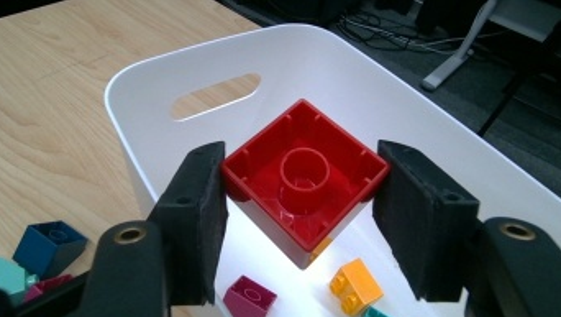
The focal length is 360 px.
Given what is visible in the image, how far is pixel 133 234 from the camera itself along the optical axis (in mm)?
67

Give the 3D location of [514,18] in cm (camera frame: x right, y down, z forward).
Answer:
(106.0, -63.3, 160.7)

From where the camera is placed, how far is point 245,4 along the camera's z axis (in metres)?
1.61

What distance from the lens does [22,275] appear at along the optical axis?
0.781ft

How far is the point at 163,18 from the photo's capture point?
20.62 inches

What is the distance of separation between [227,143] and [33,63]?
0.936 ft

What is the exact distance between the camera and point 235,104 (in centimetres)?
30.3

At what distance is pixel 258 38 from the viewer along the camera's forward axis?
266mm

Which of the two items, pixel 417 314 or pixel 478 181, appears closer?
pixel 478 181

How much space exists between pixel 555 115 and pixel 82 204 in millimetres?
1957

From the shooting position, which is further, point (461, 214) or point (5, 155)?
point (5, 155)

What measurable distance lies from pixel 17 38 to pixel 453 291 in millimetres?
553

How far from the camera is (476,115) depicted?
161.5cm

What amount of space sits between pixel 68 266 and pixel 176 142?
0.421 feet

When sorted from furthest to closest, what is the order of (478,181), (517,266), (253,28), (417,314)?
(253,28)
(417,314)
(478,181)
(517,266)

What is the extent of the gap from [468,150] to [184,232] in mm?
212

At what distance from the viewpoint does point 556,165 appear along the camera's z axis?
4.853 feet

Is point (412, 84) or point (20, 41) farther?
point (412, 84)

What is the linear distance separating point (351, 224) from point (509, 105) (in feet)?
5.69

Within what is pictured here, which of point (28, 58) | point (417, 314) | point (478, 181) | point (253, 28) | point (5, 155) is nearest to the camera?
point (478, 181)

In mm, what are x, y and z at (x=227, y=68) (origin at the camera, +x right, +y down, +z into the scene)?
(-41, -69, 268)

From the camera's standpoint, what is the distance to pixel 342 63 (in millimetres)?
280

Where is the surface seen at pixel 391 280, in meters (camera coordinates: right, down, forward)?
(0.094, 0.103, 0.309)
